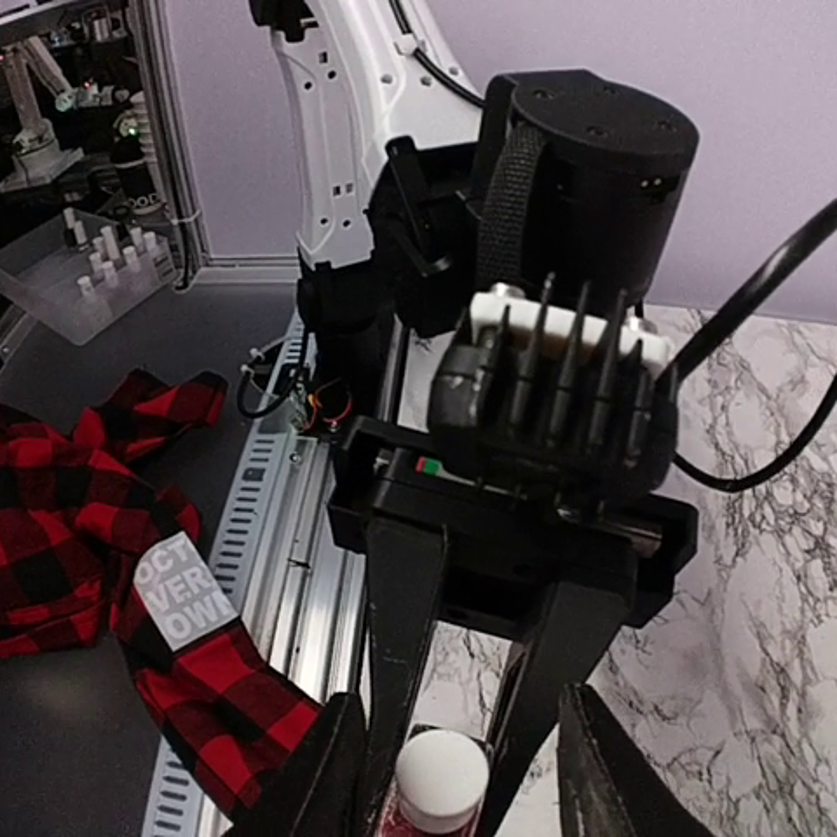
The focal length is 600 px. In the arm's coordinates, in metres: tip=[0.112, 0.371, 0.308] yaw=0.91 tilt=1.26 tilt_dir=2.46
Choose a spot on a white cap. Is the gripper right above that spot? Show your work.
White cap: at (442, 766)
Spot straight below the gripper: (462, 718)
Gap right in the picture ≈ -0.003 m
Gap up in the picture ≈ -0.009 m
Picture right, in the arm's axes = (cos(yaw), sin(yaw)) = (cos(0.91), sin(0.91)) = (0.614, 0.790)
Picture up, in the arm's axes = (-sin(yaw), cos(yaw)) = (-0.790, 0.614)
Move = gap right × picture right + gap up × picture up = -0.003 × (0.614, 0.790) + (-0.009) × (-0.790, 0.614) = (0.005, -0.008) m
Goal = tip + move = (0.112, 0.371) + (0.005, -0.008) = (0.117, 0.363) m
Length of the move = √(0.005² + (-0.008)²) = 0.009 m
Lined up (within 0.02 m)? 0.009 < 0.02, so yes
